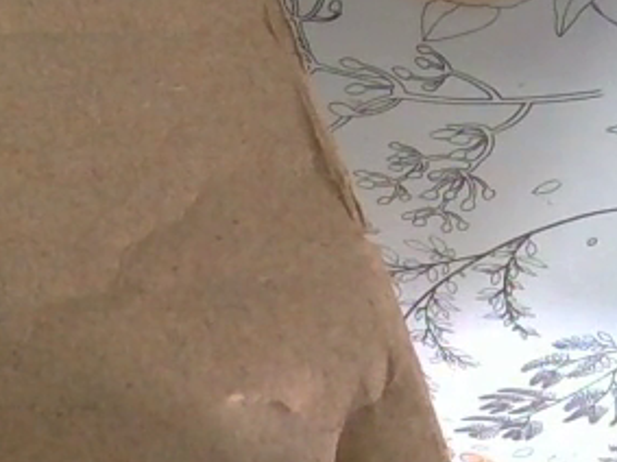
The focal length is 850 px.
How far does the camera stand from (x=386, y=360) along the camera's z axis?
0.069 metres

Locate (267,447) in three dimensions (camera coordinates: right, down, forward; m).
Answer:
(-0.003, 0.016, 0.063)

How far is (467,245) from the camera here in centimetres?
22.0

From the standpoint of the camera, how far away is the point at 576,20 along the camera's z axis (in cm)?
16.2

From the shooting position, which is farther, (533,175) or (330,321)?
(533,175)

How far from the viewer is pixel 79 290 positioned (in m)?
0.065

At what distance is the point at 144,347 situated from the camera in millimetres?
64

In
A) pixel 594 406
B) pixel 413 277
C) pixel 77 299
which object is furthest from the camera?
pixel 594 406

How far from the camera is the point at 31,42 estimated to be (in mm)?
75

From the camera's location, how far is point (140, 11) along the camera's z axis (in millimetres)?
79

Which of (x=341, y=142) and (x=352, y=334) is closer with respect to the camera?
(x=352, y=334)

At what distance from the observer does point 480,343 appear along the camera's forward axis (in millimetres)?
252

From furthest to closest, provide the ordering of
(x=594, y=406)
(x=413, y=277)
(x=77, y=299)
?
(x=594, y=406)
(x=413, y=277)
(x=77, y=299)

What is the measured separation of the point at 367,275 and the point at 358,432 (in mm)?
13

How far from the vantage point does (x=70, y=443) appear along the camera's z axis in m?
0.060

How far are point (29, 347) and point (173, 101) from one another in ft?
0.084

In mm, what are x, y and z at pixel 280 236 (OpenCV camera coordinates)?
(-2, 1, 72)

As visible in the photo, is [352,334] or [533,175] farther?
[533,175]

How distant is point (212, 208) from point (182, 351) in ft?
0.043

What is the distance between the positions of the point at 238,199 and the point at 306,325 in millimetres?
12

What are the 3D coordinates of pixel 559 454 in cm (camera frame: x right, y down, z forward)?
(8.4, 7.6, 29.0)

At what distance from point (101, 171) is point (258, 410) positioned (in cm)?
2.4
